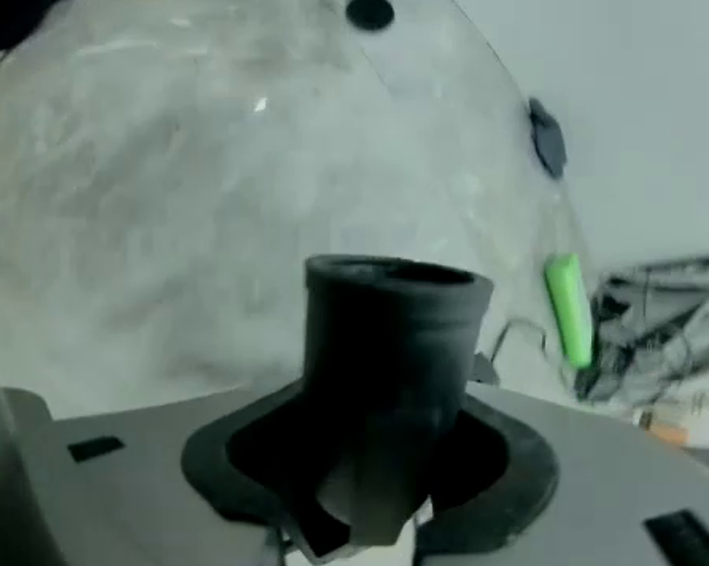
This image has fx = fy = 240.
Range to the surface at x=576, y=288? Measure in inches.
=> 11.1 inches
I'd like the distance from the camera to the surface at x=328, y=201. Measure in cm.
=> 17.8 centimeters
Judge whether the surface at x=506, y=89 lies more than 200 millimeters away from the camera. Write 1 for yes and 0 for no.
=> 1
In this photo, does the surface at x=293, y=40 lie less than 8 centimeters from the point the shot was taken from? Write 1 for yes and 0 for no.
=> 0
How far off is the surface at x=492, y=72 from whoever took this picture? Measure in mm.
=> 329 millimeters
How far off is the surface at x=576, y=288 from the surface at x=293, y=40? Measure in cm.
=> 48.9 centimeters
